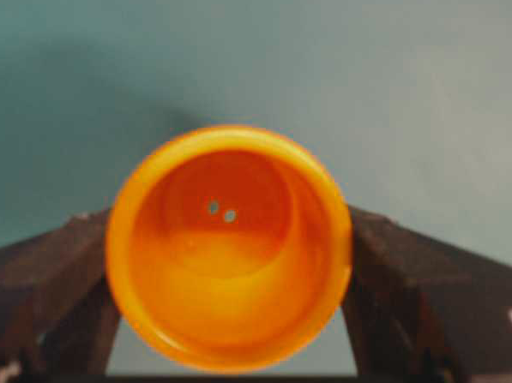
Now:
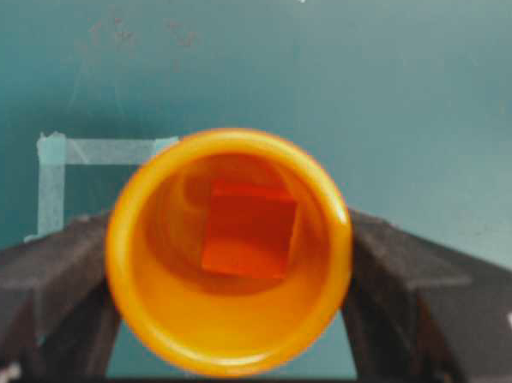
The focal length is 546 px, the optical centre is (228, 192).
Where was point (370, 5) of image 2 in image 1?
out of view
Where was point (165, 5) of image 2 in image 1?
out of view
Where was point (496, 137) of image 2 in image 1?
out of view
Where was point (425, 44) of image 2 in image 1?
out of view
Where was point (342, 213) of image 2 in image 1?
moved
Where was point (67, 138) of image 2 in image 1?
out of view
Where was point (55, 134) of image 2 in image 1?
out of view
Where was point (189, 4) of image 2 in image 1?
out of view
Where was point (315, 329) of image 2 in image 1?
moved
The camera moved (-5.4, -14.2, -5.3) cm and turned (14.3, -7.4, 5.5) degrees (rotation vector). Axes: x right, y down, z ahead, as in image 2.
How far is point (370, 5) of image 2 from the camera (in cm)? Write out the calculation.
Match in image 1: out of view, so can't triangulate
Estimated depth ≈ 25.5 cm
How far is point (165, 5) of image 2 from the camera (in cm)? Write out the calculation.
Match in image 1: out of view, so can't triangulate
Estimated depth ≈ 25.4 cm
